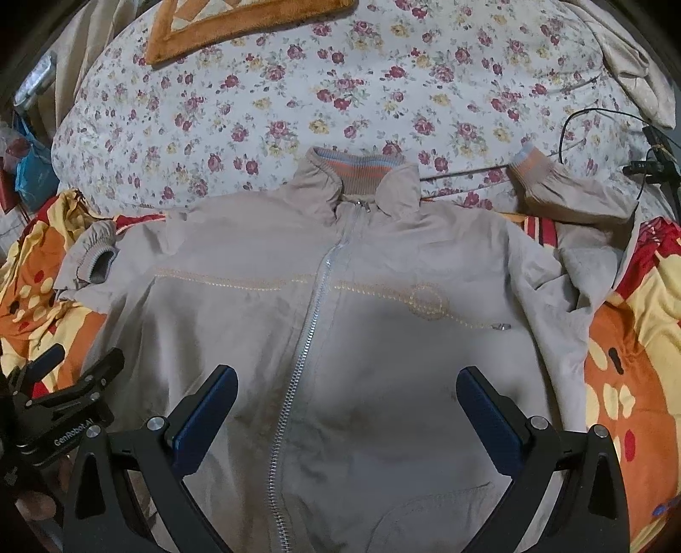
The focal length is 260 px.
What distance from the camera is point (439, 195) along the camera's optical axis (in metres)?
0.328

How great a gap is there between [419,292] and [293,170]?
246mm

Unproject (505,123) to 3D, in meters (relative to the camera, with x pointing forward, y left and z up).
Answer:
(0.272, -0.235, 0.246)

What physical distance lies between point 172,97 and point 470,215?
20.71 inches

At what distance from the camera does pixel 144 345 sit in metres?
0.167

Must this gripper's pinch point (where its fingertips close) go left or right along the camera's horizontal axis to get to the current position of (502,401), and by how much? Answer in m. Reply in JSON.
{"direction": "right", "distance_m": 0.055}

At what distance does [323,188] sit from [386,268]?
15.1 cm

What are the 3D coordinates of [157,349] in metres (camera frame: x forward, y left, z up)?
(0.164, 0.149, -0.046)

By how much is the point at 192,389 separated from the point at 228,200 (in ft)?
0.858

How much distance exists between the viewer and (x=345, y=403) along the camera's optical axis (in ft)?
0.489

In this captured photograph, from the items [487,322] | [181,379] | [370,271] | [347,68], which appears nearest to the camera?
[181,379]

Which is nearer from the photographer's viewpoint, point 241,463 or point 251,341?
point 241,463

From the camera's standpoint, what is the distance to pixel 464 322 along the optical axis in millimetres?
186

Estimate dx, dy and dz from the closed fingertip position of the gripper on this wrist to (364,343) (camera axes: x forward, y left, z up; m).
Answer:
(0.051, -0.012, 0.000)

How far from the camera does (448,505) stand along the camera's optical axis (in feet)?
0.325

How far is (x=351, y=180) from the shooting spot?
316 millimetres

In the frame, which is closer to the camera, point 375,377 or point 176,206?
point 375,377

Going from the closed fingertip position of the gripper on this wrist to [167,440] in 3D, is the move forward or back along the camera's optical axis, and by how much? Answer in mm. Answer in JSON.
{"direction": "back", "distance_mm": 74}

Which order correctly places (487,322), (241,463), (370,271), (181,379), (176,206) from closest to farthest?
(241,463) → (181,379) → (487,322) → (370,271) → (176,206)

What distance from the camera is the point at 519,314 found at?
178 mm

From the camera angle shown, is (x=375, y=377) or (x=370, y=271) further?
(x=370, y=271)

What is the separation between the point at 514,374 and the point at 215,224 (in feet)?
1.148

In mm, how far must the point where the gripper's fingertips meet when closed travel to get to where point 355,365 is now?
41

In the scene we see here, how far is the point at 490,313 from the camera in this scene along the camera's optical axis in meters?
0.189

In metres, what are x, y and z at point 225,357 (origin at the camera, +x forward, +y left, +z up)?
(0.168, 0.086, -0.047)

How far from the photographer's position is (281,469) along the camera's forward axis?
0.390 feet

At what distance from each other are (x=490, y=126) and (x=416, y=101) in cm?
11.3
